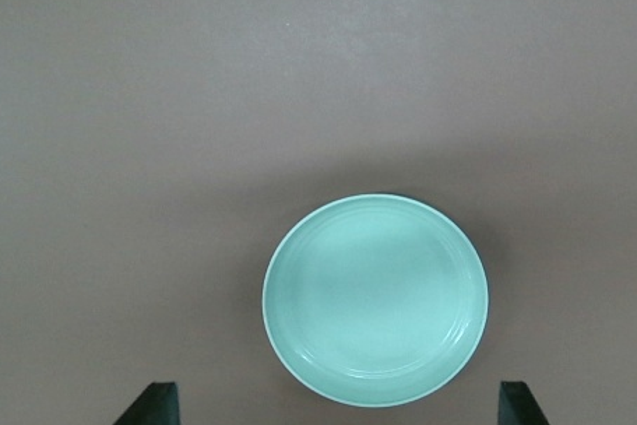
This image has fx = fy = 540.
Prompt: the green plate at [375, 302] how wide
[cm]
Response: 19.7

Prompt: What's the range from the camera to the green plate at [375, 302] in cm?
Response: 49.8

